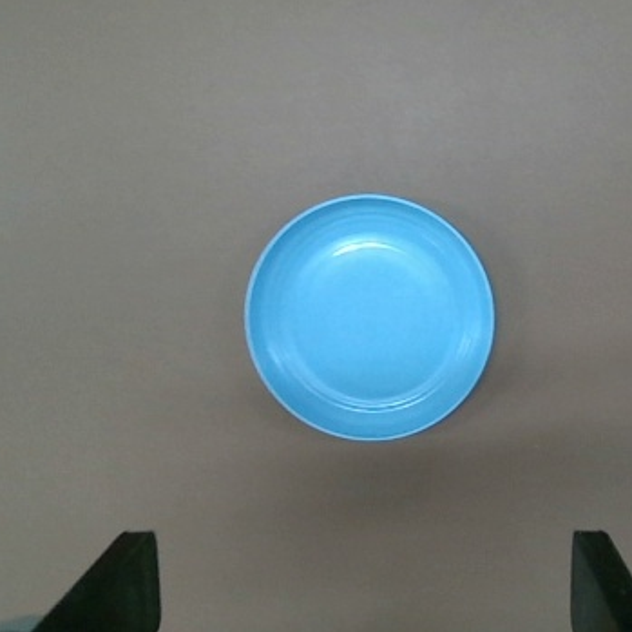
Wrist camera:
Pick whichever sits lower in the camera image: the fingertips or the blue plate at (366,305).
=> the fingertips
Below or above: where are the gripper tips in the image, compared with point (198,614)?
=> above
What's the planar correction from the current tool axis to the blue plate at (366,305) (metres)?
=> left by 0.027 / up by 0.007
